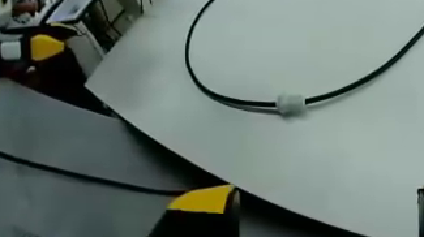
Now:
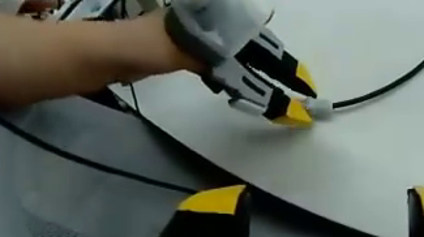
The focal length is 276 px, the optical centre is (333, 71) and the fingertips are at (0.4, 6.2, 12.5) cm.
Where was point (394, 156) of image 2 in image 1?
[373, 150]
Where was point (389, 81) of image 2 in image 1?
[364, 73]
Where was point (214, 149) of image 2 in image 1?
[195, 150]
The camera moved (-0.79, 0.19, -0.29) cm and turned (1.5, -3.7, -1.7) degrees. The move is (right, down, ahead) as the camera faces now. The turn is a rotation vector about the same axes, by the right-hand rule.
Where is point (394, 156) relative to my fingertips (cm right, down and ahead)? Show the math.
Same point in image 1: (373, 150)
Lens distortion: small
Corrected for the turn = (373, 150) rotated by (-1.5, 3.7, 1.7) degrees = (389, 160)
Parallax in x = 389 − 394 = -5 px, too small to triangulate
Estimated depth ≈ 25.8 cm
Right of the camera ≈ 6.0 cm
Down from the camera ≈ 8.4 cm
Offset = (right, down, depth) − fingertips = (6.0, 8.4, 25.8) − (0.4, 6.2, 12.5) = (5.6, 2.2, 13.3) cm
Is that point where the fingertips would close? no
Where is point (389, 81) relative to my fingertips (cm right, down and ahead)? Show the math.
Same point in image 1: (364, 73)
Lens distortion: small
Corrected for the turn = (364, 73) rotated by (-1.5, 3.7, 1.7) degrees = (382, 81)
Parallax in x = 382 − 389 = -7 px, too small to triangulate
Estimated depth ≈ 32.2 cm
Right of the camera = (x − centre x) × depth / focal length = (389 − 333) × 32.2 / 276 = 6.5 cm
Down from the camera = (y − centre y) × depth / focal length = (81 − 71) × 32.2 / 276 = 1.2 cm
Offset = (right, down, depth) − fingertips = (6.5, 1.2, 32.2) − (0.4, 6.2, 12.5) = (6.1, -5.0, 19.7) cm
Is that point where the fingertips would close? no
